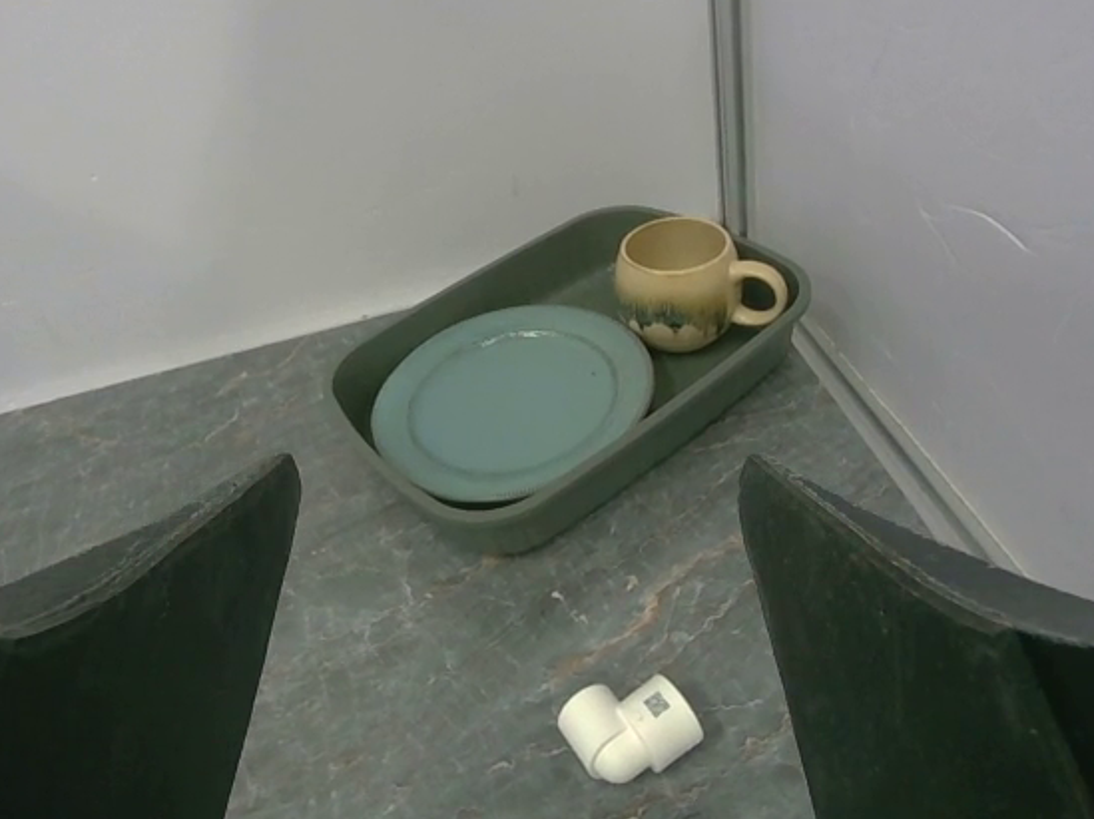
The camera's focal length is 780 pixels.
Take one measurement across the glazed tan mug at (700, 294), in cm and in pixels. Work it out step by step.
Physical span ≈ 10.8 cm
Opposite edges: (672, 217), (716, 339)
Span in pixels = √((716 − 672)² + (339 − 217)²) = 130 px
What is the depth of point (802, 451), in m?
0.54
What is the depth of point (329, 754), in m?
0.44
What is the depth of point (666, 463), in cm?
55.5
